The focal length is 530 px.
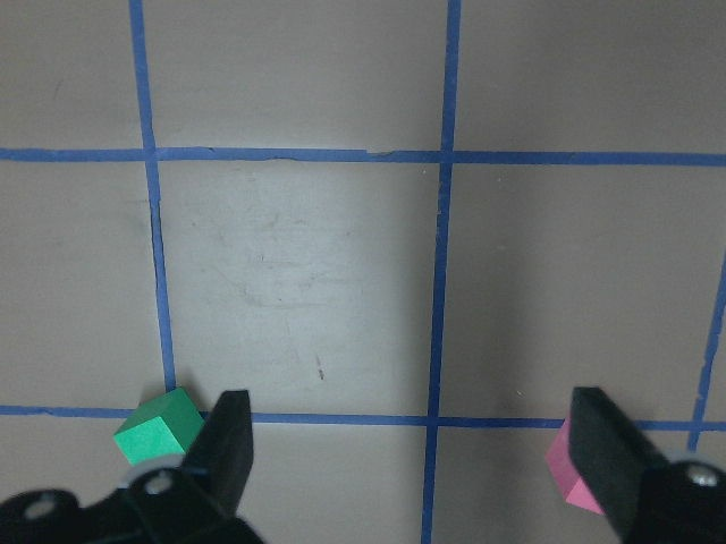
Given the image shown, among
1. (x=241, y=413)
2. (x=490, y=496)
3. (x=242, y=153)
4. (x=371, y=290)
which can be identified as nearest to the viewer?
(x=241, y=413)

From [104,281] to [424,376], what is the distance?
0.292m

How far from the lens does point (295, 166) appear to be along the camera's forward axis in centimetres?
42.9

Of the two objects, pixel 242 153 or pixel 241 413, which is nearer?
pixel 241 413

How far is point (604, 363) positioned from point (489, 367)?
3.95 inches

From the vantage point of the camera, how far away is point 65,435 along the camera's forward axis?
50.1cm

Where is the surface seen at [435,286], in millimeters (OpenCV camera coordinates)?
(53, 14, 453)

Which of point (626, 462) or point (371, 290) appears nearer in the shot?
point (626, 462)

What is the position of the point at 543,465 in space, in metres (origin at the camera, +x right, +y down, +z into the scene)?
(0.161, 0.183, 0.497)

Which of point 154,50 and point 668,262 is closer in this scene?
point 154,50

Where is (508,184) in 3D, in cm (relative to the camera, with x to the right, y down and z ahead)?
(11.0, -7.0, 42.8)

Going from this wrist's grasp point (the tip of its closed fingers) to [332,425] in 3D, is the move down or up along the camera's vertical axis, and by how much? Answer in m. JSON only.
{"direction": "down", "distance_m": 0.105}

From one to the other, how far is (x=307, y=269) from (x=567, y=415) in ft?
0.884

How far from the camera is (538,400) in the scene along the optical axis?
0.479m

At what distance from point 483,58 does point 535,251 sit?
159 millimetres

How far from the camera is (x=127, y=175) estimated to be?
1.423 feet

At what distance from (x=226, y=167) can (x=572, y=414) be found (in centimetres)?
35.7

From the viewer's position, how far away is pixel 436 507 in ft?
1.680

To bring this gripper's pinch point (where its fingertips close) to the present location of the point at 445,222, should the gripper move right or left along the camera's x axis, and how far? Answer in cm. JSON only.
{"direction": "right", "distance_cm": 4.9}

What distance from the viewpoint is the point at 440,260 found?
0.447 metres

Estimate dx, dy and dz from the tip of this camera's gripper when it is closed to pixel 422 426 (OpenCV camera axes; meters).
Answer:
(0.035, 0.106, 0.330)

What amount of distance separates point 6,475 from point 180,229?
0.314 metres

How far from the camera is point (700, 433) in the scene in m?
0.484

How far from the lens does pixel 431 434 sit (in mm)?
491

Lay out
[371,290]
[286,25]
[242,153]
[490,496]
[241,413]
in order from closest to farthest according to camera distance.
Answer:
[241,413], [286,25], [242,153], [371,290], [490,496]

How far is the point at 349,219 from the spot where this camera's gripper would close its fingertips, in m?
0.293

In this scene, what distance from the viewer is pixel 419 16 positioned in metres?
0.397
